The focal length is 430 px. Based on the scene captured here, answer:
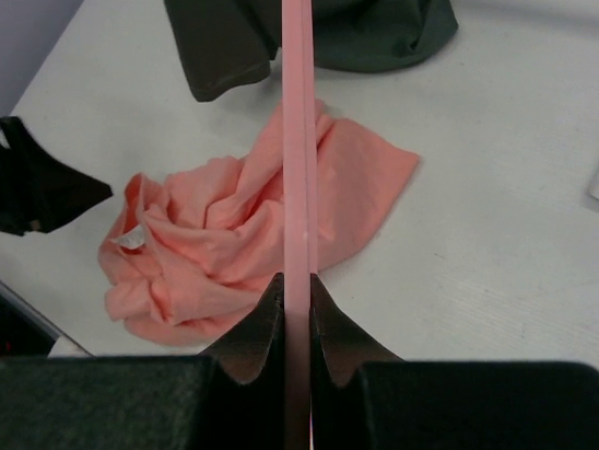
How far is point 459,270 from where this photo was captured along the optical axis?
40.9 centimetres

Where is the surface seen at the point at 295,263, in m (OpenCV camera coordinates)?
(-0.001, 0.010, 0.111)

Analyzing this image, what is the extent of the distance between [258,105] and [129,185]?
185 millimetres

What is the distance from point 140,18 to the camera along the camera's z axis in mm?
664

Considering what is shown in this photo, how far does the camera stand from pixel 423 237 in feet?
1.41

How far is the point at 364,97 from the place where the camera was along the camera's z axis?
496mm

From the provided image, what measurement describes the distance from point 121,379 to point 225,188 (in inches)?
16.52

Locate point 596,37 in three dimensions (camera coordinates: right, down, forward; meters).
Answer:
(0.305, -0.192, 0.431)

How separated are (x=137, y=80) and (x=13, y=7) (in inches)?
10.74

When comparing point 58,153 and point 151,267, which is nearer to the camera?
point 151,267

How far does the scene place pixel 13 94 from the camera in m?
0.74

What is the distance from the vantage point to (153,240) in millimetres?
413

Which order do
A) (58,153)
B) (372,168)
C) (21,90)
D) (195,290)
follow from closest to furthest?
(195,290) → (372,168) → (58,153) → (21,90)

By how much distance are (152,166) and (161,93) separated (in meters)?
0.11

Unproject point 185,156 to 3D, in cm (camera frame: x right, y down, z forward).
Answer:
(-14.7, -8.9, 55.4)

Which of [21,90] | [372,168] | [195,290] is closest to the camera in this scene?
[195,290]

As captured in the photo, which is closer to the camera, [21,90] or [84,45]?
[84,45]

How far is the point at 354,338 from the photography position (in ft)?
0.29

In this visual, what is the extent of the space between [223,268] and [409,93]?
0.28 metres

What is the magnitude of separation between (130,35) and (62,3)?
19.8 centimetres

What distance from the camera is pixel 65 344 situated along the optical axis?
0.52m

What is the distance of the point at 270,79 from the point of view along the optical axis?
548 millimetres
